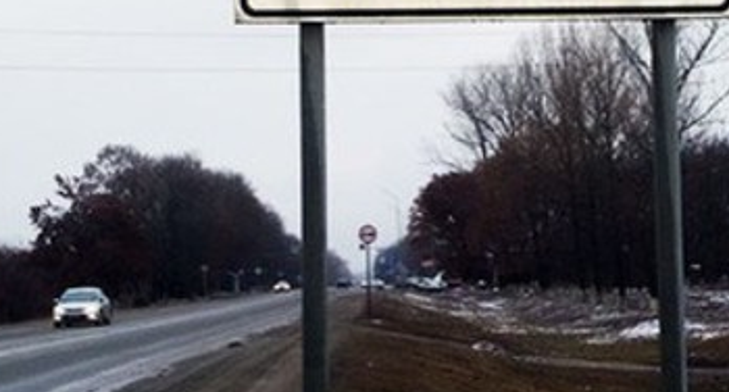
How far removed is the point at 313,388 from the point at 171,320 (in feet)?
194

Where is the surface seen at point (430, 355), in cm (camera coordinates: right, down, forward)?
(134, 326, 3236)

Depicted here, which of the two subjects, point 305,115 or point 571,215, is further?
point 571,215

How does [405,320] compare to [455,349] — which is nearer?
[455,349]

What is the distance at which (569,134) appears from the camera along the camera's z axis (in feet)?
236

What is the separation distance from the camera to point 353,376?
885 inches

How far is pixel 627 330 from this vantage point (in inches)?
2008

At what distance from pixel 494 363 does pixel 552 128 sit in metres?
41.3

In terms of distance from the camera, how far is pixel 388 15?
393cm

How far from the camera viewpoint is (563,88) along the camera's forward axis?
7110cm

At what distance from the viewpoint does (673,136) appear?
4.14 metres

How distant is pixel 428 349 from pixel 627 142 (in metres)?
33.9

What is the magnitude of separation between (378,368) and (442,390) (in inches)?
110

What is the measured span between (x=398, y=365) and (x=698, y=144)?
5518 centimetres

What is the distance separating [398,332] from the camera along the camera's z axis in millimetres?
43962

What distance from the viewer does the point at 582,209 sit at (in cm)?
7442

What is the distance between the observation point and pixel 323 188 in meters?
4.03

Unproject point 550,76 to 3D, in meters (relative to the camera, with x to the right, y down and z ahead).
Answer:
(9.03, -5.81, 76.23)

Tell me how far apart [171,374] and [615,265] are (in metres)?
52.3

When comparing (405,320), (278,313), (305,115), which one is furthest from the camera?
(278,313)

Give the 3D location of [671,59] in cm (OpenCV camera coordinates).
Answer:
(81, -36, 414)

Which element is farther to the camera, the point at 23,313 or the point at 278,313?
the point at 23,313

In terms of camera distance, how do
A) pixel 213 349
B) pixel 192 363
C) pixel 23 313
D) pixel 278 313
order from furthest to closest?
pixel 23 313, pixel 278 313, pixel 213 349, pixel 192 363
